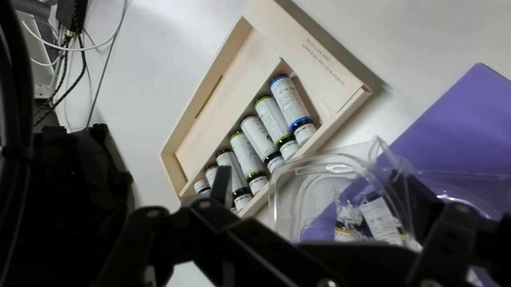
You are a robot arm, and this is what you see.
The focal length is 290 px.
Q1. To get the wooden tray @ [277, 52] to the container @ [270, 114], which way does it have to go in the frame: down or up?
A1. down

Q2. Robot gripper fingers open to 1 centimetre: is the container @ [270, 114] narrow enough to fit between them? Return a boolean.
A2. false

